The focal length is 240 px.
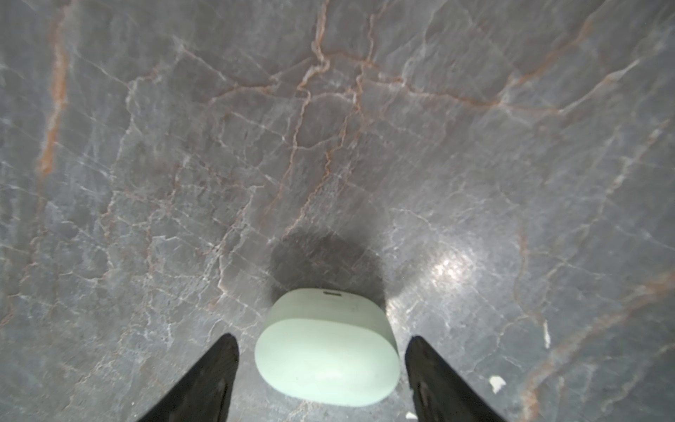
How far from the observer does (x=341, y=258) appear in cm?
10.9

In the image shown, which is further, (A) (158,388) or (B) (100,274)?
(A) (158,388)

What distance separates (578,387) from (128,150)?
23.8 cm

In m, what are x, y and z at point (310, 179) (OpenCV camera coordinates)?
(-0.005, -0.013, 0.100)

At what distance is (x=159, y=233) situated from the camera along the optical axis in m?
0.114

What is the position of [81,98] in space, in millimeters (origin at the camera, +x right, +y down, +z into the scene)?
(-101, -44, 99)

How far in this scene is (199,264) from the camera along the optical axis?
11.7 centimetres

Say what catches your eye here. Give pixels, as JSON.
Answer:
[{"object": "mint case", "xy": [325, 361]}]

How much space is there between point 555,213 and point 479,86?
5.8 cm

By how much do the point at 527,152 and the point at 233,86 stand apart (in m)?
0.115

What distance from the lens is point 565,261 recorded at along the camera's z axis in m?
0.100

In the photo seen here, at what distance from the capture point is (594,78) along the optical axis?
0.081 meters

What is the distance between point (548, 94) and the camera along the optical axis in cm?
8.4

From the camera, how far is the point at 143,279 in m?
0.122

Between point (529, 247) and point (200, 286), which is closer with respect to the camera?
point (529, 247)

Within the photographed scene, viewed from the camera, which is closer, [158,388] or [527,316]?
[527,316]

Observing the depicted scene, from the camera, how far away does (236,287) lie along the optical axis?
119 millimetres

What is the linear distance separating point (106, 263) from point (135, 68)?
3.59 inches
